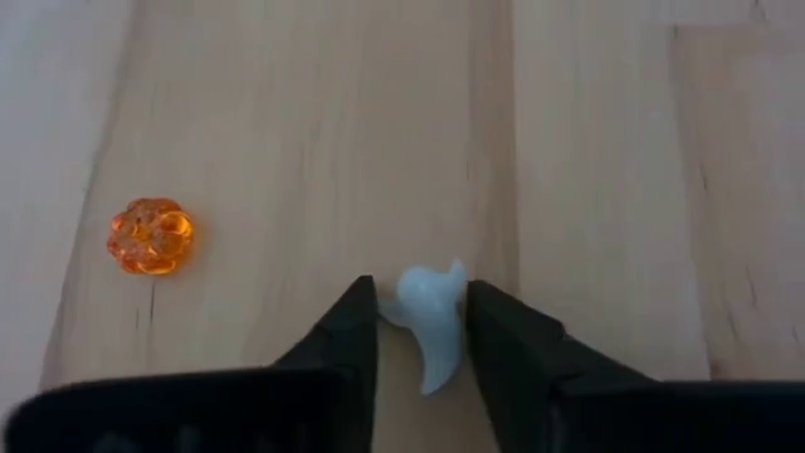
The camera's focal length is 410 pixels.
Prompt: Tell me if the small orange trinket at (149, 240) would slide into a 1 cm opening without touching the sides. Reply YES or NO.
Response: NO.

